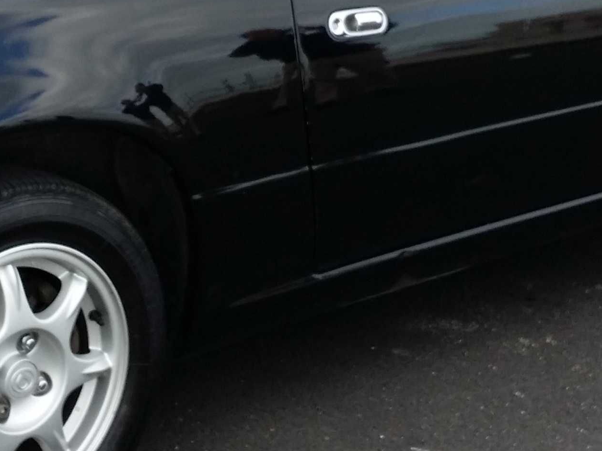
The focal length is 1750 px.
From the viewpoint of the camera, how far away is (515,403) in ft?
12.3

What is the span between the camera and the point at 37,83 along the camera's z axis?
9.15 ft

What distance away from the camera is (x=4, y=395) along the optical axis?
2894mm

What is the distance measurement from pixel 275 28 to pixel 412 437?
0.91 metres

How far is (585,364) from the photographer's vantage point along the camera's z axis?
13.0 feet

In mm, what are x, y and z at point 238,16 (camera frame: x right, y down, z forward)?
(-110, -370, 3096)

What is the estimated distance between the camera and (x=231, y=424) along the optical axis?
3562mm

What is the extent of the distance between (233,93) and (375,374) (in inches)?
38.5

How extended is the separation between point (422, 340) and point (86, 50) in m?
1.43

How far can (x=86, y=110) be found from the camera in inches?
112

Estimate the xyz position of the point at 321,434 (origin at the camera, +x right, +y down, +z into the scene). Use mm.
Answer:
(37, 412, 3539)

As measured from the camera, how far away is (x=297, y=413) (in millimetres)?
3623

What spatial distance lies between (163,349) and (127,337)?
0.39 ft

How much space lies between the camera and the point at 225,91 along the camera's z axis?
120 inches

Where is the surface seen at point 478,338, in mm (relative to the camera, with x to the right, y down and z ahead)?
(396, 252, 4060)

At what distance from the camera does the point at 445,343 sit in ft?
13.2

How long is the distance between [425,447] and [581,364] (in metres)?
0.60
